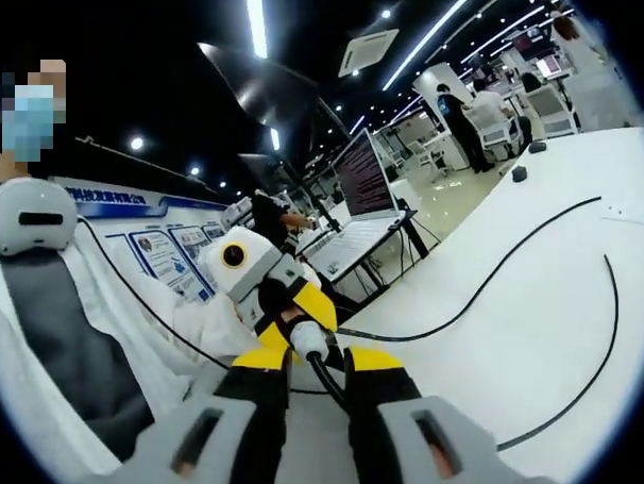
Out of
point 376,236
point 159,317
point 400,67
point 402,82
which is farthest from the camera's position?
point 402,82

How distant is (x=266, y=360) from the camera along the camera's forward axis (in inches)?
3.48

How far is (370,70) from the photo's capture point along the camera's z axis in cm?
356.6

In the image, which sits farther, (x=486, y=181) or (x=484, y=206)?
(x=486, y=181)

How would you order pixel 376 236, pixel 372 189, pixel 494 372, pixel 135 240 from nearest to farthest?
pixel 494 372
pixel 376 236
pixel 372 189
pixel 135 240

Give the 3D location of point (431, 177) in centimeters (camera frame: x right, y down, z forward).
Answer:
(237.2, -141.5, 430.2)

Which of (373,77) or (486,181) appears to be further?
(373,77)

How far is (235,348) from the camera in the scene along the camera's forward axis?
264mm

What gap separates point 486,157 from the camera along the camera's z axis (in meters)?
2.55

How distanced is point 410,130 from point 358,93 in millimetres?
1774

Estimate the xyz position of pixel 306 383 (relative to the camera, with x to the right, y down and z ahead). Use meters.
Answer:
(-0.025, 0.230, 0.313)

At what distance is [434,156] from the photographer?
12.637 ft

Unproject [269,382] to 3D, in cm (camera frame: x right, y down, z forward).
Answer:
(-2.0, 5.4, 7.3)

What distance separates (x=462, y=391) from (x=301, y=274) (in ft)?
0.88

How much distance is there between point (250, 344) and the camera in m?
0.27

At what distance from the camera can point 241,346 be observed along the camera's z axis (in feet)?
0.88

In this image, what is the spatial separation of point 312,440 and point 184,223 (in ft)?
11.01

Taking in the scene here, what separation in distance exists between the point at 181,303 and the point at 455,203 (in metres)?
3.12

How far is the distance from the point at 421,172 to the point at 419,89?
2.66 metres

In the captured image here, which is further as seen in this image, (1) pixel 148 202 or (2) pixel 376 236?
(1) pixel 148 202

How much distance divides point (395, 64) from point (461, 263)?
5.29 meters

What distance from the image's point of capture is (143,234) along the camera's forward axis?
1894 millimetres

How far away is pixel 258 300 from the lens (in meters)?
0.21
